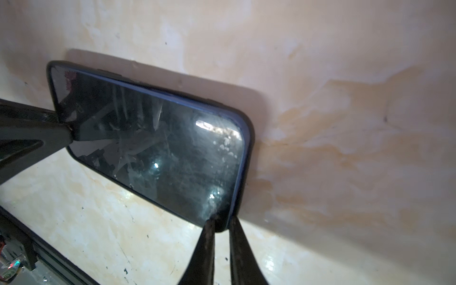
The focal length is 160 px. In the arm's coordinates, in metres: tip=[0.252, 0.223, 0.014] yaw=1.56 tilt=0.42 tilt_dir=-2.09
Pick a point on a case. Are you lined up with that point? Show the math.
Case: pixel (249, 148)
Where the gripper would land: (220, 224)
Gap right in the image ≈ 0.014 m
Gap up in the image ≈ 0.047 m
Image right, in the arm's axes = (cos(yaw), sin(yaw)) = (cos(1.56), sin(1.56)) = (0.011, 1.000)
Image up, in the arm's axes = (-sin(yaw), cos(yaw)) = (-1.000, 0.011)
Move = gap right × image right + gap up × image up = 0.014 × (0.011, 1.000) + 0.047 × (-1.000, 0.011) = (-0.047, 0.015) m
Goal = tip + move = (0.252, 0.223) + (-0.047, 0.015) = (0.205, 0.238) m
Distance to move = √((-0.047)² + 0.015²) = 0.049 m
Lined up (within 0.02 m)? 0.049 ≥ 0.02, so no
